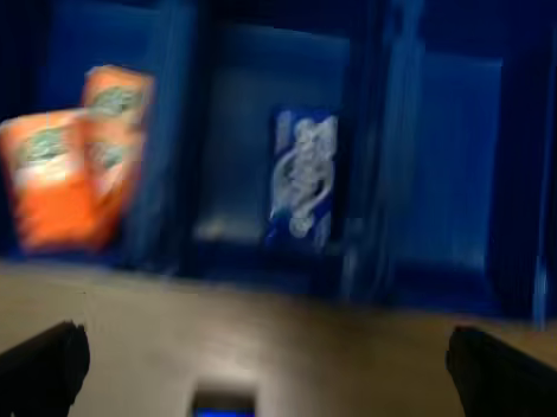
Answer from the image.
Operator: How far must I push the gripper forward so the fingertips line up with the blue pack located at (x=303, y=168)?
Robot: 13 cm.
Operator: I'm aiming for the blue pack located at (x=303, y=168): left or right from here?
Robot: Right.
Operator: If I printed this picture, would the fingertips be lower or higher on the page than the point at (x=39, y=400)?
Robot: Higher.
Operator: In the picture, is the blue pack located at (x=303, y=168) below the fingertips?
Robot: No.
